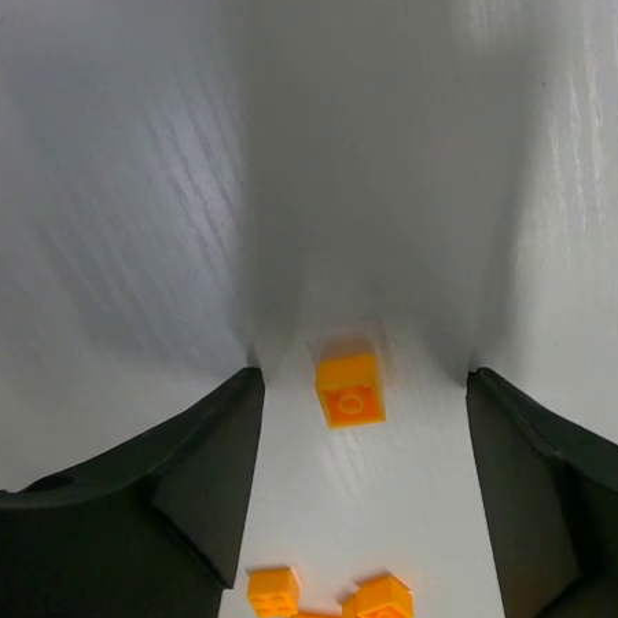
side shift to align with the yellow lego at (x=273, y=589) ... 0.034 metres to the left
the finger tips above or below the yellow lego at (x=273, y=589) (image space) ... above
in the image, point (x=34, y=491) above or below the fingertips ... below
